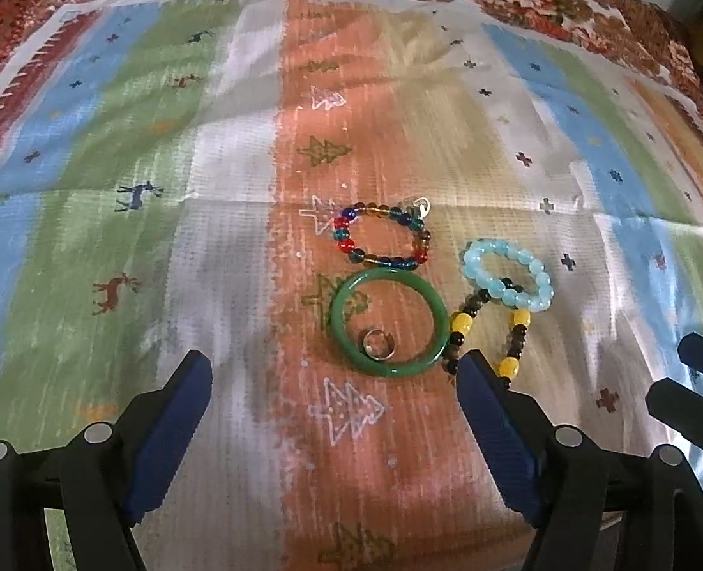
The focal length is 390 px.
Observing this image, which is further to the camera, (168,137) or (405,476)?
(168,137)

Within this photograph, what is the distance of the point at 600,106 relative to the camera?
1.483ft

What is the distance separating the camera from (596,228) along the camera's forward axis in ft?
1.012

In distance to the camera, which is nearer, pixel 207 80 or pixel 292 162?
pixel 292 162

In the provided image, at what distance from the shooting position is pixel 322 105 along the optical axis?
0.329 metres

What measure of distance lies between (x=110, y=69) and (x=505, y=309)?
45.2cm

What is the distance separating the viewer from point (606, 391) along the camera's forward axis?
9.27 inches

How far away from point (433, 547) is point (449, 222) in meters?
0.221

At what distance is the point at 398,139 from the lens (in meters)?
0.323

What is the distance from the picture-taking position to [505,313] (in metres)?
0.256

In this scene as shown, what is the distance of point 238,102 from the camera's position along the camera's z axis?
0.316 metres

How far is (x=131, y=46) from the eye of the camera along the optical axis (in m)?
0.348

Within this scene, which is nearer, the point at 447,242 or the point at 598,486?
the point at 598,486

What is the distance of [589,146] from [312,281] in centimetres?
36.5

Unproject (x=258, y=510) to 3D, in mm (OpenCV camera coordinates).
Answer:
(-45, 113, 169)

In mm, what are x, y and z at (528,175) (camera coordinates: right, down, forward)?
(164, -98, 325)

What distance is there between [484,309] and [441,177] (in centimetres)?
11.7

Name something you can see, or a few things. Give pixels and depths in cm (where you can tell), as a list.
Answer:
- striped bedspread (70,218): 23.0 cm
- green jade bangle (386,322)
